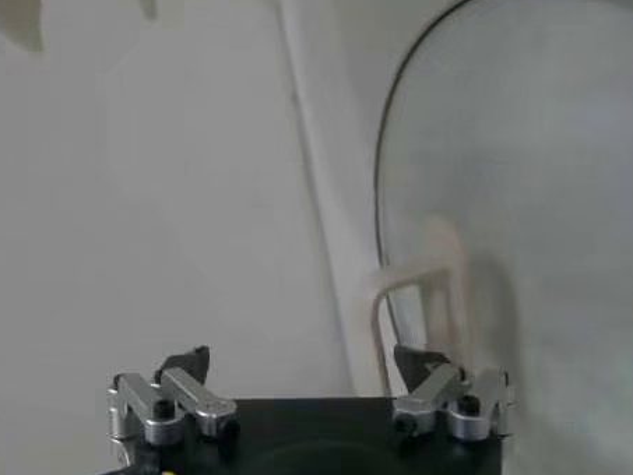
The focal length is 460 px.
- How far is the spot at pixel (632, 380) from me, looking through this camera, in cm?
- Around 16.5 cm.
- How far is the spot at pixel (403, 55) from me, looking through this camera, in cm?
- Around 26.4 cm.
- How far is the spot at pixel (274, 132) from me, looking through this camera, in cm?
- Around 52.8 cm.
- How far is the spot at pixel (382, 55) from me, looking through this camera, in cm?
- Around 29.0 cm.
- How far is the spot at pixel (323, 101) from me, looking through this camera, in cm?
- Around 43.2 cm.
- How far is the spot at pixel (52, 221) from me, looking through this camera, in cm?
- Around 47.6 cm.
